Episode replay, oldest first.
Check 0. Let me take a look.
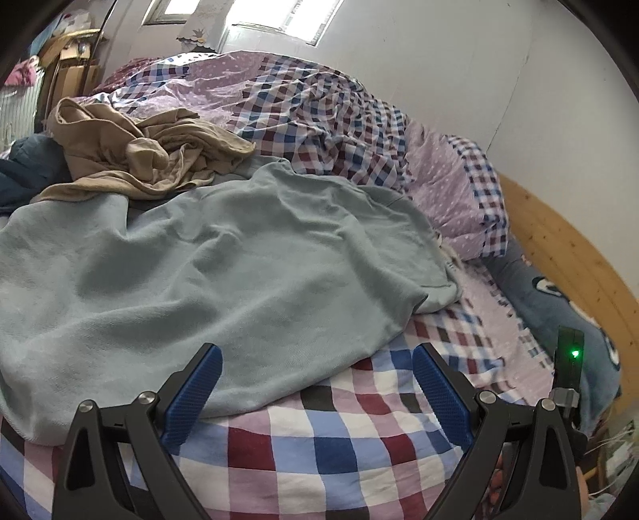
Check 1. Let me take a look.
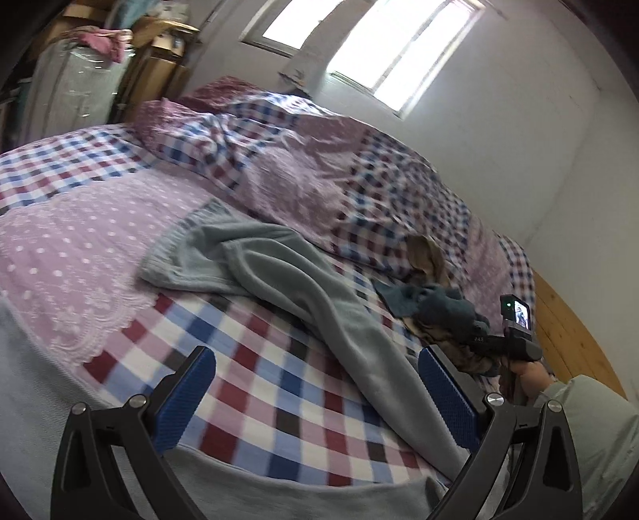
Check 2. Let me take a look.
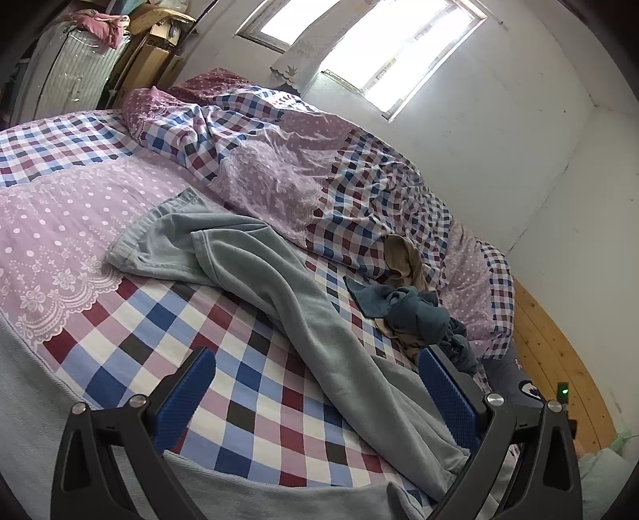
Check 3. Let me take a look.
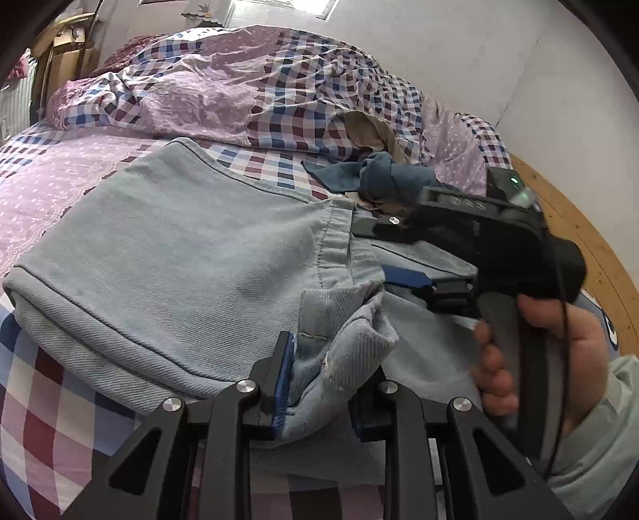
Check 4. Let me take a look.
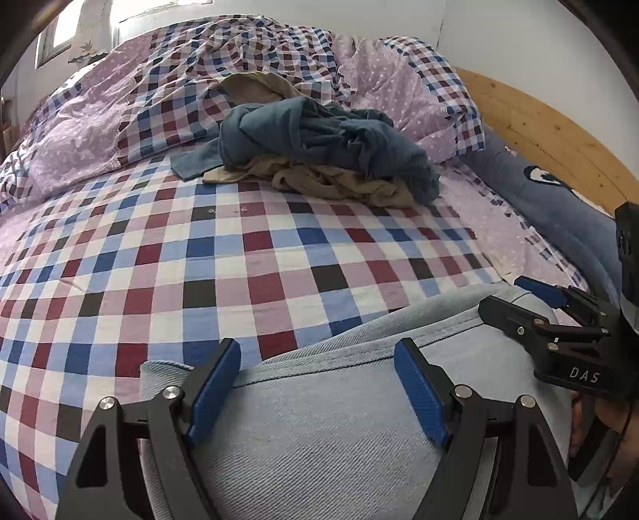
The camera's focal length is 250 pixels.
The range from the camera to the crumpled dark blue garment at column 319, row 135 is 0.238 m.
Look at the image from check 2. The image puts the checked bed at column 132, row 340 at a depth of 0.148 m.
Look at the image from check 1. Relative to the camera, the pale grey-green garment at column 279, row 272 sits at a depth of 0.293 m.
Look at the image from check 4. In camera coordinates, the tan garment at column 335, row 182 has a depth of 0.270 m.
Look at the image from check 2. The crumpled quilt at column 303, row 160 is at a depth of 0.601 m.
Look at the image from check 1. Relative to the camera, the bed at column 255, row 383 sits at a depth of 0.192 m.
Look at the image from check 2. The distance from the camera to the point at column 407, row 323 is 0.427 m.
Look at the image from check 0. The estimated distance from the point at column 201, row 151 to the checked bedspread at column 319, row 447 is 0.423 m.
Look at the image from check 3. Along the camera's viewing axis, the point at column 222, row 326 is 0.121 m out.
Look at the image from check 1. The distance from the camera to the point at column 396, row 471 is 0.173 m.
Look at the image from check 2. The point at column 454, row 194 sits 1.128 m from the camera.
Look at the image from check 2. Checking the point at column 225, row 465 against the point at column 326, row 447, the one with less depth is the point at column 225, row 465.
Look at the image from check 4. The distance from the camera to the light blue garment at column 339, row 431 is 0.083 m.
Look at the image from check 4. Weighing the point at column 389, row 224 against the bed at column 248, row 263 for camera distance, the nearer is the bed at column 248, row 263.
